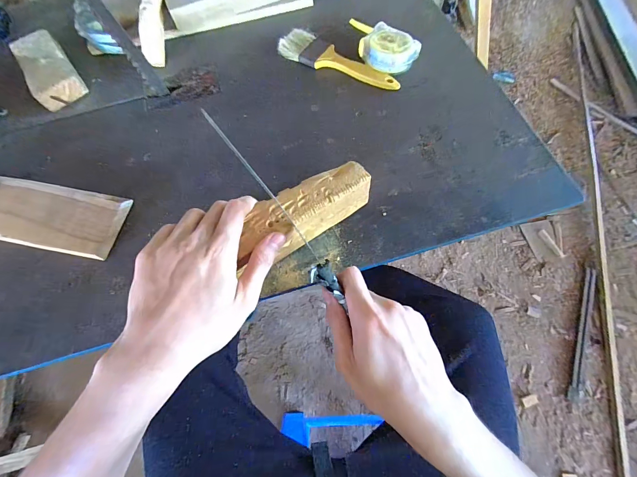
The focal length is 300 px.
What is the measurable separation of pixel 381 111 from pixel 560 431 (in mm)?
1025

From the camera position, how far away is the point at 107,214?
324 millimetres

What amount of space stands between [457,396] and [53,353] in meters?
0.372

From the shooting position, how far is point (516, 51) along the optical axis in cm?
143.5

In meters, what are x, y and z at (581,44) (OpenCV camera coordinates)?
(1.215, -0.895, 1.398)

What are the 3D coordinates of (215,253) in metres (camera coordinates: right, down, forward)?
(-0.079, 0.012, 0.232)

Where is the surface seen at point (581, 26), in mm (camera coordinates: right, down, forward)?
(1238, -998, 1424)

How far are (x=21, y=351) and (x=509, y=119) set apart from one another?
57.7cm

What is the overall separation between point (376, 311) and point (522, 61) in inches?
68.08

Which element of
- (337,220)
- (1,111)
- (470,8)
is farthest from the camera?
(470,8)

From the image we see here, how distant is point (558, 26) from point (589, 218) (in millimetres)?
1024

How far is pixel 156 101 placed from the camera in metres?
0.414

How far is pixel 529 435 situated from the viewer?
33.64 inches

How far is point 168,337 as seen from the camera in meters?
0.209

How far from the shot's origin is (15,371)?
28.5 centimetres

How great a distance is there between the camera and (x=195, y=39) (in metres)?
0.455

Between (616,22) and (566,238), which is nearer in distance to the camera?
(566,238)

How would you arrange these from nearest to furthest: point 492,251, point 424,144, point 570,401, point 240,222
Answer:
point 240,222
point 424,144
point 570,401
point 492,251

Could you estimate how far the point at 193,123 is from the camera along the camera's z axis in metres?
0.395

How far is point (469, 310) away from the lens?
1.746 ft

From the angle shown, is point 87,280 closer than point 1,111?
Yes

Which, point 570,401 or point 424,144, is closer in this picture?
point 424,144

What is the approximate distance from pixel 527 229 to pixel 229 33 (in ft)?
3.704
